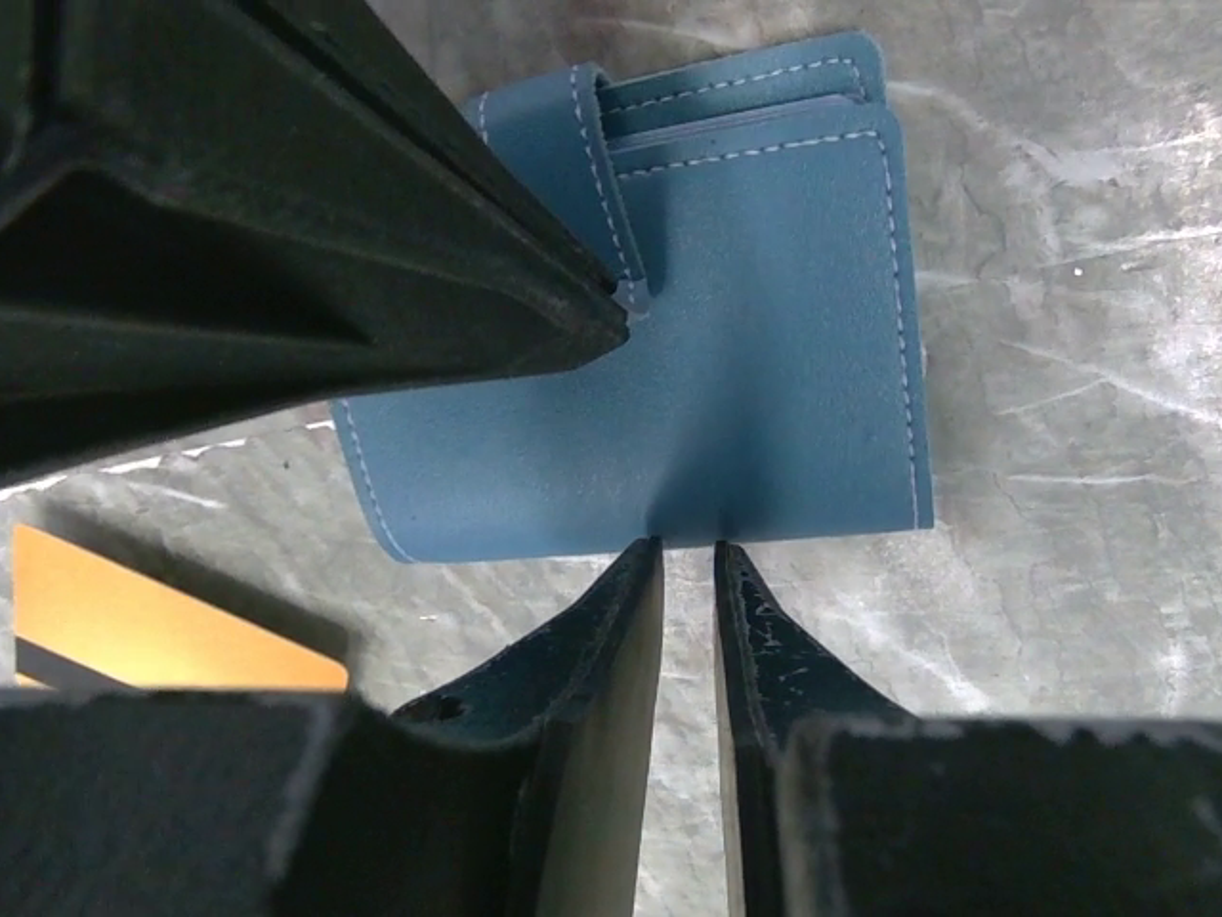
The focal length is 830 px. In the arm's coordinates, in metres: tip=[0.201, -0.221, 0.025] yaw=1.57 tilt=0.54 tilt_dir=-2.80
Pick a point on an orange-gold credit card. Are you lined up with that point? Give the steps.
Orange-gold credit card: at (113, 631)
Going straight down, the gripper lands at: (687, 560)
Offset right in the picture ~ -0.144 m
Offset up in the picture ~ -0.040 m
Picture right, in the arm's axes = (cos(yaw), sin(yaw)) = (cos(1.57), sin(1.57)) = (0.001, 1.000)
Picture up, in the arm's axes = (-sin(yaw), cos(yaw)) = (-1.000, 0.001)
Move = offset right * picture right + offset up * picture up = -0.144 * (0.001, 1.000) + (-0.040) * (-1.000, 0.001) = (0.040, -0.144) m
Target = tip + move = (0.201, -0.221) + (0.040, -0.144) = (0.241, -0.365) m
Distance to move = sqrt(0.040**2 + (-0.144)**2) = 0.149 m
Lined up (within 0.02 m)? 0.149 >= 0.02, so no
